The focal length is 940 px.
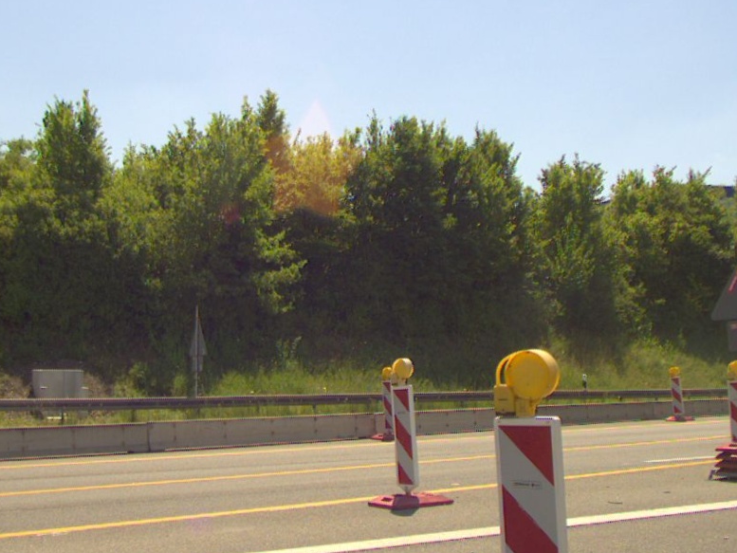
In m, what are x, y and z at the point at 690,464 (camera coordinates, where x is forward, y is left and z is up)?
(14.53, -4.60, -2.67)

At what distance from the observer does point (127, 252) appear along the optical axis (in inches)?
1270

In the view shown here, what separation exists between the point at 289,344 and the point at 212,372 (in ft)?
13.9

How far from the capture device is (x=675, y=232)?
52.6 metres

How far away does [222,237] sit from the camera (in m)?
34.9

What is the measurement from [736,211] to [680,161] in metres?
9.00

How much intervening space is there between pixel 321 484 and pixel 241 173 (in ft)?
79.2

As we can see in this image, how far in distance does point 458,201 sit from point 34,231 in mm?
18350

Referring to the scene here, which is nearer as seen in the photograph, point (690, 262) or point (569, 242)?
point (569, 242)

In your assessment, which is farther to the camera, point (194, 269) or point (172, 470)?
point (194, 269)

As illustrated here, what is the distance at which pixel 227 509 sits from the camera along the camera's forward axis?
981cm

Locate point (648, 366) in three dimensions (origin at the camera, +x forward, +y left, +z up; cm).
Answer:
(4468, -1227, -396)

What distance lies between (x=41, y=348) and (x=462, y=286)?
20823 mm

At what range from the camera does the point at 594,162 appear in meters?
51.5

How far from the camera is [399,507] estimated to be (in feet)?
31.7

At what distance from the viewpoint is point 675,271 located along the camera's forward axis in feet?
170

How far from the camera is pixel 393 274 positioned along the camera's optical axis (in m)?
39.9

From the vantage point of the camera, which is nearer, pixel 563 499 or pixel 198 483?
pixel 563 499

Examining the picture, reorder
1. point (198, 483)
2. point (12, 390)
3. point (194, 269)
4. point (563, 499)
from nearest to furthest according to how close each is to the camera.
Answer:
point (563, 499)
point (198, 483)
point (12, 390)
point (194, 269)

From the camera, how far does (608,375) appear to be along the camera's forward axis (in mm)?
41638

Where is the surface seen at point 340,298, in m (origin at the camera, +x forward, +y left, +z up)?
(38.99, 1.23, -0.86)

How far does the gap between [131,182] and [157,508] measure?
2940 centimetres

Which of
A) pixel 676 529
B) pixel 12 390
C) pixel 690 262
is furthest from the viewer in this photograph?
pixel 690 262
